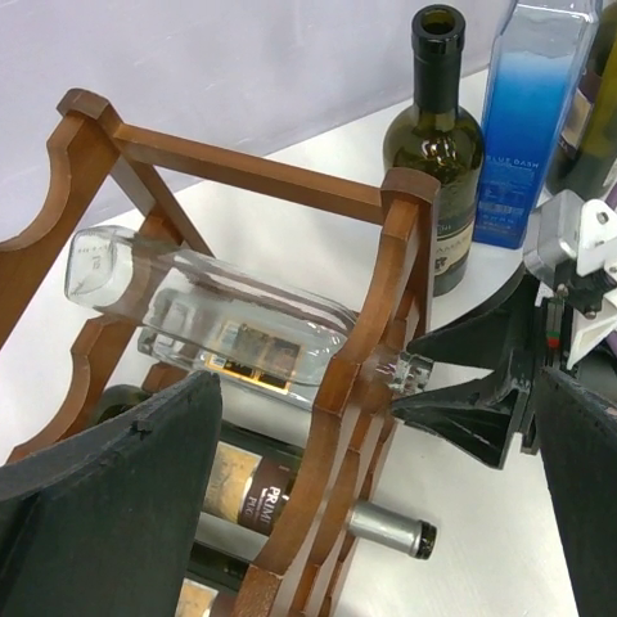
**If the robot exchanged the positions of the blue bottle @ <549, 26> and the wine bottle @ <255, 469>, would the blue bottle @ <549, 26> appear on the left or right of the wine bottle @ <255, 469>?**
left

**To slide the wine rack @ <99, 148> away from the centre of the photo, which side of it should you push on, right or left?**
right

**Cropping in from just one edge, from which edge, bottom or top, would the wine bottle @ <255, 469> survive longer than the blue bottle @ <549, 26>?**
top

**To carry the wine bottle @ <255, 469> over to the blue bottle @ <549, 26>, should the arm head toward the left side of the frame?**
no

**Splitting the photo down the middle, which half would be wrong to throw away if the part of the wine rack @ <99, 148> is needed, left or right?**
left

